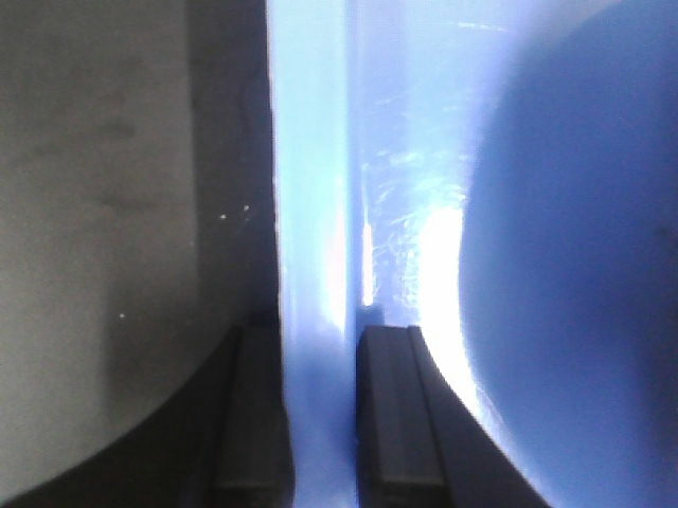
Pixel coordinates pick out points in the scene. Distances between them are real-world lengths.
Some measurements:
What distance separates point (x=427, y=453) from point (x=68, y=69)? Tell me briefly.
Answer: Close to 0.102 metres.
From where this photo was taken, how far away is point (x=427, y=453)? Tell me briefly.
Answer: Looks like 0.074 metres.
Depth estimate for point (x=266, y=370), please. Answer in a sentence.
Answer: That's 0.093 metres.
What's the camera's distance to point (x=444, y=74)? Tell me briefly.
Answer: Roughly 0.127 metres from the viewpoint.
